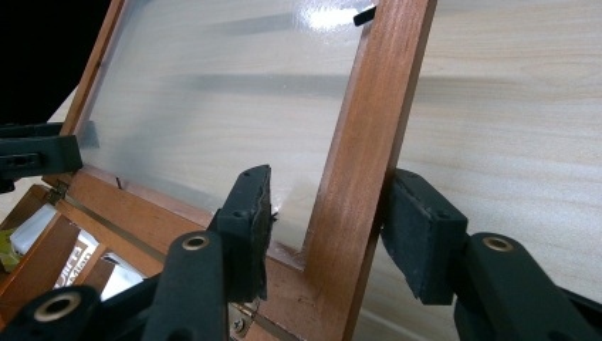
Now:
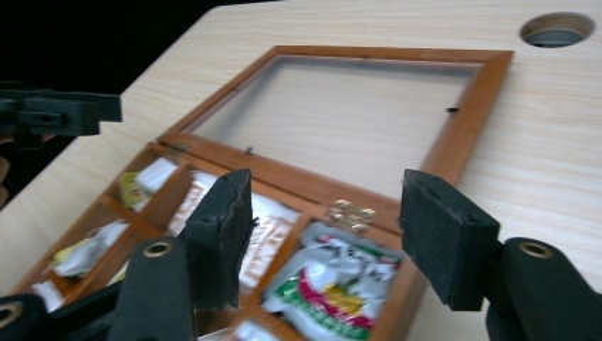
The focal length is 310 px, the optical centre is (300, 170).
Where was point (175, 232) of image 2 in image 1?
hidden
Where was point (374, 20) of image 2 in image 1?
out of view
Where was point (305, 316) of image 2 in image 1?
out of view
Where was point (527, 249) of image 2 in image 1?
on the gripper
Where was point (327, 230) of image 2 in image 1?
hidden
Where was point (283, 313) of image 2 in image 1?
out of view
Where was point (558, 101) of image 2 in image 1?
[550, 67]
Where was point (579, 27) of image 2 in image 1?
out of view
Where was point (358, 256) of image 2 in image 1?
out of view
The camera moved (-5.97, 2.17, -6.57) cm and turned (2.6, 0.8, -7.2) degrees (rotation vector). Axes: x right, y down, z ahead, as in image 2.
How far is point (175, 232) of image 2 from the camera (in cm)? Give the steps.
Same point in image 1: hidden, so can't triangulate
Depth: about 23.4 cm
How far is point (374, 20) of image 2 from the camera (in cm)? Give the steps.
Same point in image 1: out of view, so can't triangulate
Depth: about 36.5 cm
